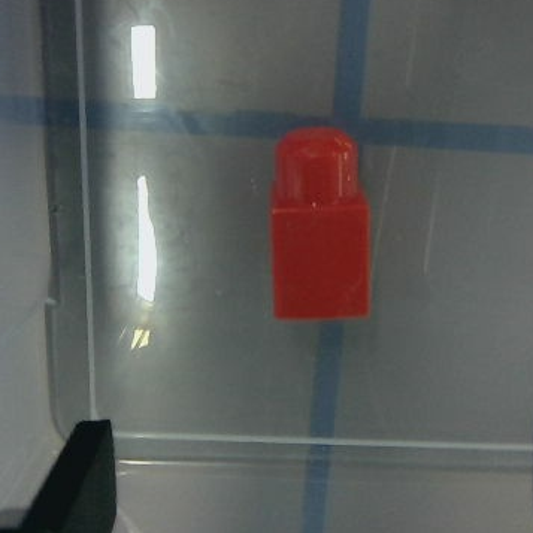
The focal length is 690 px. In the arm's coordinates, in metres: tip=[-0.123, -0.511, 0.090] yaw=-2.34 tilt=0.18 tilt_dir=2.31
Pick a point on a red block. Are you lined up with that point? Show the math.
Red block: pixel (320, 226)
Spot straight below the gripper: (306, 298)
Offset right in the image: about 0.005 m
Offset up in the image: about 0.025 m
Image right, in the arm's axes = (cos(yaw), sin(yaw)) = (cos(-2.34), sin(-2.34)) = (-0.696, -0.718)
Image up, in the arm's axes = (-sin(yaw), cos(yaw)) = (0.718, -0.696)
Move = offset right * image right + offset up * image up = 0.005 * (-0.696, -0.718) + 0.025 * (0.718, -0.696) = (0.014, -0.021) m
New position = tip + move = (-0.123, -0.511) + (0.014, -0.021) = (-0.109, -0.532) m
Distance to move = sqrt(0.014^2 + (-0.021)^2) = 0.025 m
Lined up (within 0.02 m)? 0.025 >= 0.02, so no
